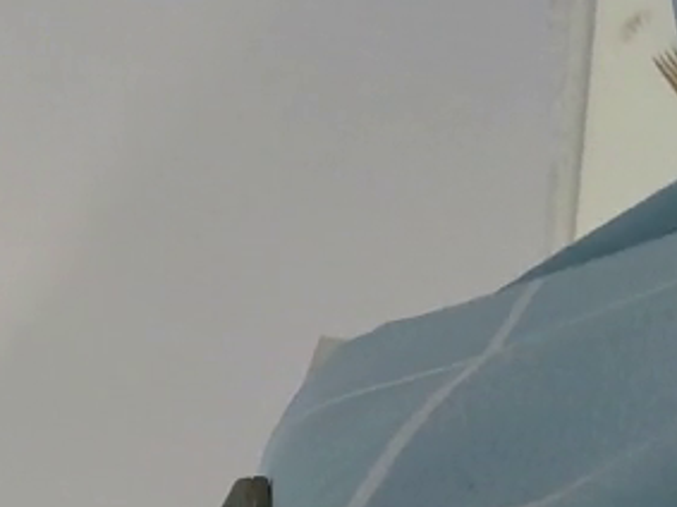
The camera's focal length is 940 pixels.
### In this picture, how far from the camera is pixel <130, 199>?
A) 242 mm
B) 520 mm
B)

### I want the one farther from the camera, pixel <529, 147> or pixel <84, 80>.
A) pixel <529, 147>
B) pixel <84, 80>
A)

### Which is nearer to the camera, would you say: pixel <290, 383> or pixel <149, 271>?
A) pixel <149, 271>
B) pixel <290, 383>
A)

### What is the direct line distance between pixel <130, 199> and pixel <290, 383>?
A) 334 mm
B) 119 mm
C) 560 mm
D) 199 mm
D)

